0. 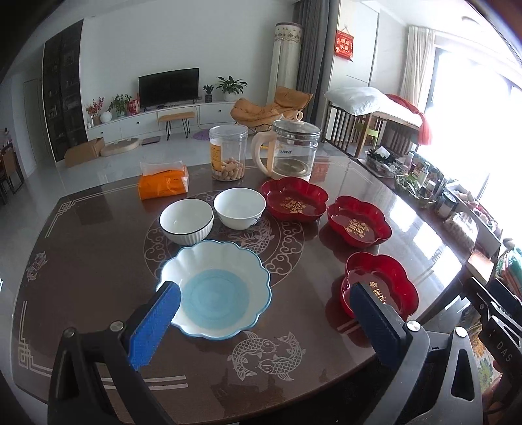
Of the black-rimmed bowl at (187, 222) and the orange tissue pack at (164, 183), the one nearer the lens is the black-rimmed bowl.
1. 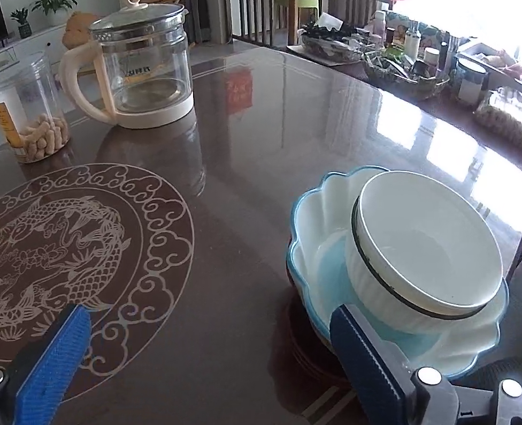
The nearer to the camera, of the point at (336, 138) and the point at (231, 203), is the point at (231, 203).
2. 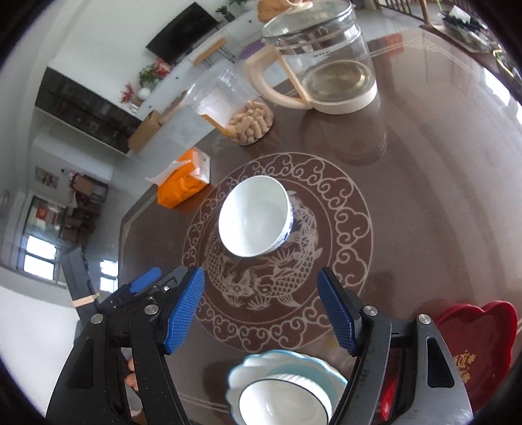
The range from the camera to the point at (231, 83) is 28.0 cm.
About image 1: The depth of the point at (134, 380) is 22.0 cm.
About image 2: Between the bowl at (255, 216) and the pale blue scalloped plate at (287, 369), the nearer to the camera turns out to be the pale blue scalloped plate.
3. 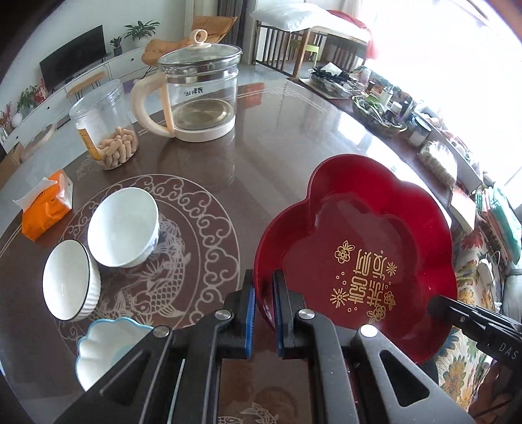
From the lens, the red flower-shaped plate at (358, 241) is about 16.0 cm away.
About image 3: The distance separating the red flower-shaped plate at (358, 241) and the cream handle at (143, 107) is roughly 37.5 cm.
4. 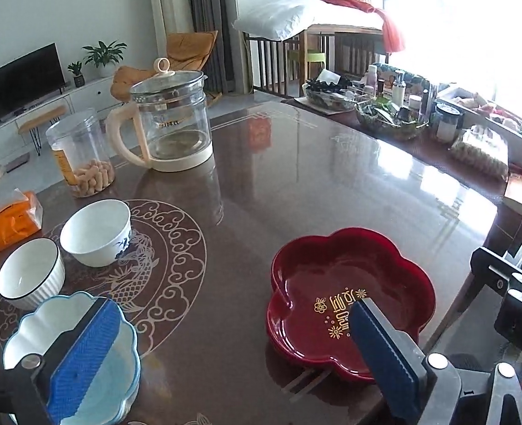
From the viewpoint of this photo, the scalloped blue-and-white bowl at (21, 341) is 21.0 cm away.
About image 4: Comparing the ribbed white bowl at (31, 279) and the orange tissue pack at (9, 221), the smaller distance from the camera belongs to the ribbed white bowl.
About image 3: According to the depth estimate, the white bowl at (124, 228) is 23.6 cm from the camera.
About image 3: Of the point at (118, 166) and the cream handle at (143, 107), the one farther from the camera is the point at (118, 166).
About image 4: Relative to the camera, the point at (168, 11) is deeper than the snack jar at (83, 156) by 165.6 cm.
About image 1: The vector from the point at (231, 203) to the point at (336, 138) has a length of 20.4 cm.
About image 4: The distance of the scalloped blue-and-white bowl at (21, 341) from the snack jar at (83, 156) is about 36.4 cm.
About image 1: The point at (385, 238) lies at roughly 19.5 cm from the camera.
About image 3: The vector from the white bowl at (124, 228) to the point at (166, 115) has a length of 23.0 cm.
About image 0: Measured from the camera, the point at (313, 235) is 45.5 cm away.
